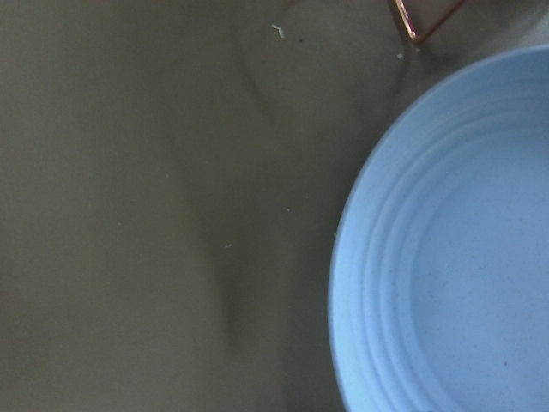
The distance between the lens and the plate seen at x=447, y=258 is 18.9 centimetres.
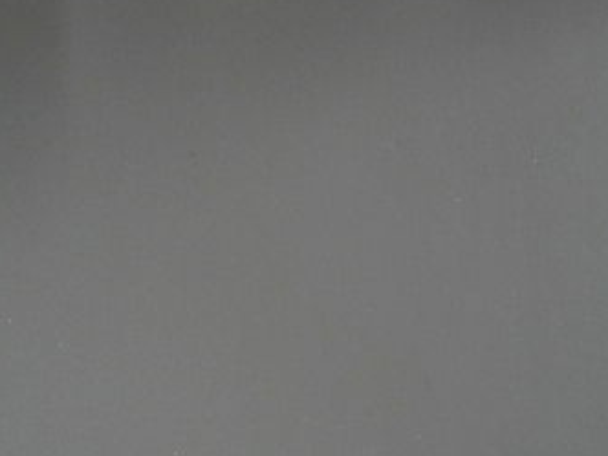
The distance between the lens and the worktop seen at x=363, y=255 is 34.0 centimetres.
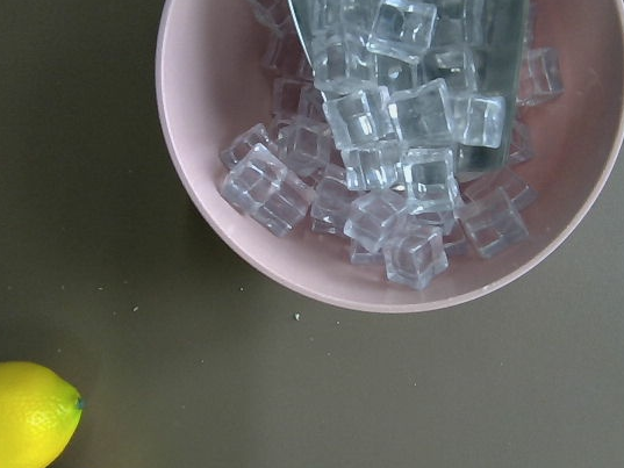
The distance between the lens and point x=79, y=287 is 33.6 centimetres.
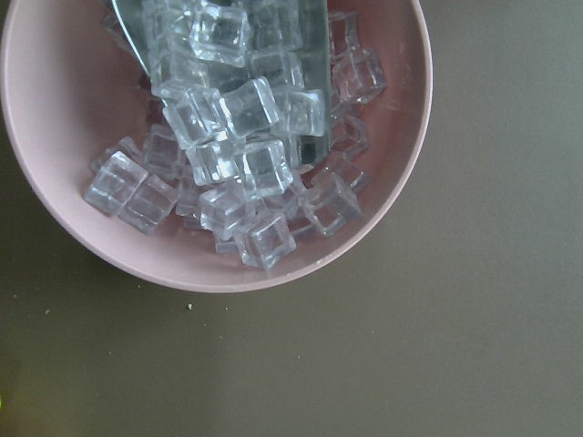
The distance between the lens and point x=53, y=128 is 21.9 centimetres.
